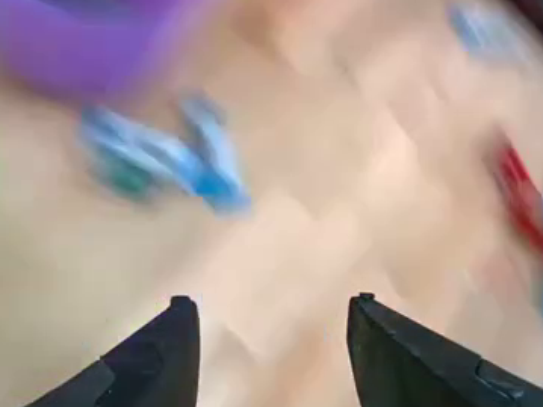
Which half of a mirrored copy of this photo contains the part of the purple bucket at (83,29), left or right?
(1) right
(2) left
1
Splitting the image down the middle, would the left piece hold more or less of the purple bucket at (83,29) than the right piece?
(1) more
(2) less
1
